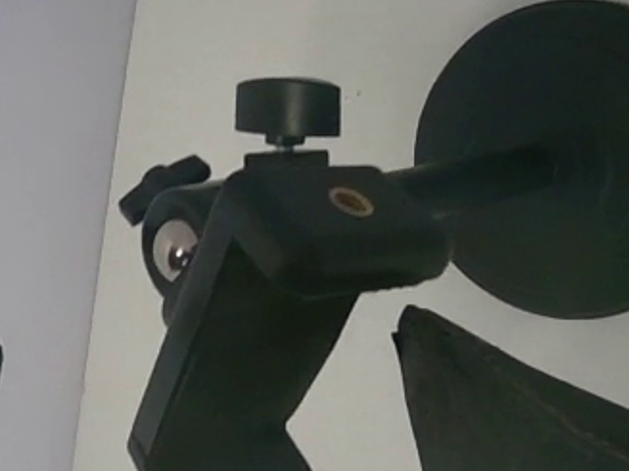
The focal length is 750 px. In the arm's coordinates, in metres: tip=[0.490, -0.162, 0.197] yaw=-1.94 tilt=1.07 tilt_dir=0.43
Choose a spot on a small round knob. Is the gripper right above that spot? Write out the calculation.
Small round knob: pixel (290, 112)
Going straight down, the gripper lands at: (604, 220)
Gap right in the picture ≈ -0.003 m
Gap up in the picture ≈ 0.041 m
Picture right, in the arm's axes = (cos(yaw), sin(yaw)) = (cos(-1.94), sin(-1.94)) = (-0.361, -0.933)
Picture up, in the arm's axes = (-sin(yaw), cos(yaw)) = (0.933, -0.361)
Move = gap right × picture right + gap up × picture up = -0.003 × (-0.361, -0.933) + 0.041 × (0.933, -0.361) = (0.039, -0.012) m
New position = tip + move = (0.490, -0.162) + (0.039, -0.012) = (0.529, -0.174) m
Distance to move = √(0.039² + (-0.012)²) = 0.041 m
Lined up (within 0.02 m)? 0.041 ≥ 0.02, so no
